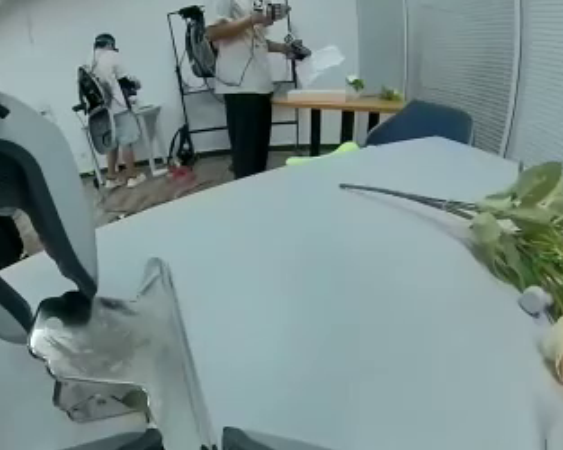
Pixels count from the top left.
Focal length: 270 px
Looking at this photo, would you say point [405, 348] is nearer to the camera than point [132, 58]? yes
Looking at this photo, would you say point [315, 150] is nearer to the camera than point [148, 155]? yes
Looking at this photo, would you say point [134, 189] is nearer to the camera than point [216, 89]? no
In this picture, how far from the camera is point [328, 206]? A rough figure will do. around 0.3 metres
